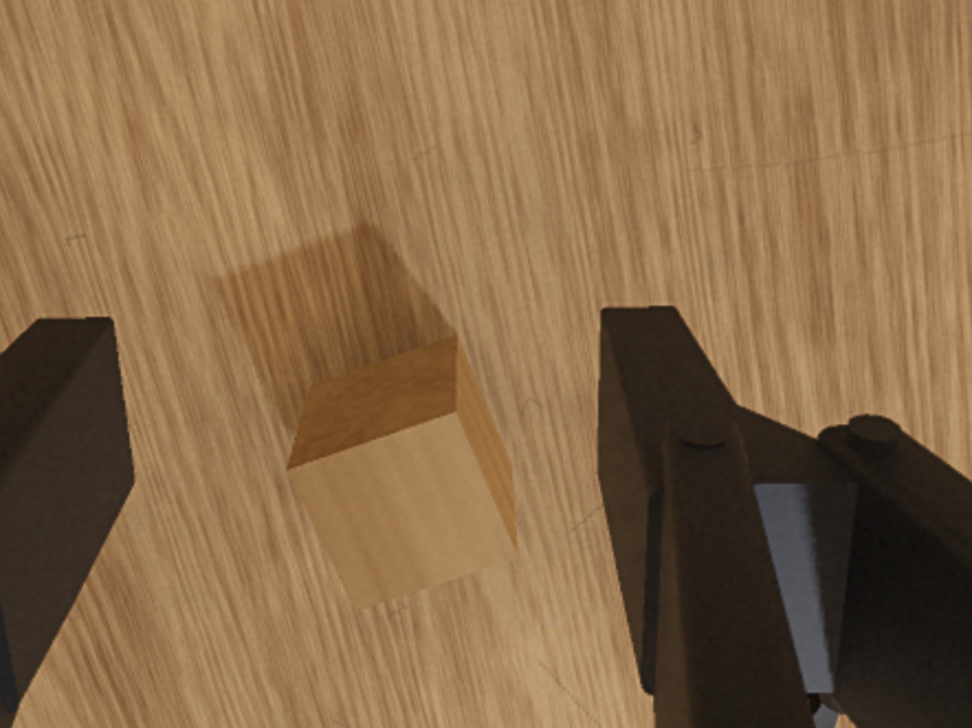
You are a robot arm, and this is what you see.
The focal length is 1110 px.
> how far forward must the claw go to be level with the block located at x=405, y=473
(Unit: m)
roughly 0.059 m
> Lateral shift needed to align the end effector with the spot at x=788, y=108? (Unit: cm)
right 7.6 cm
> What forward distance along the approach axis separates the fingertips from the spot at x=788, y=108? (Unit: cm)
roughly 9.4 cm
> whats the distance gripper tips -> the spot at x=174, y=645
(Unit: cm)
roughly 15.6 cm
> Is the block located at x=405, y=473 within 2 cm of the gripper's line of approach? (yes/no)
no
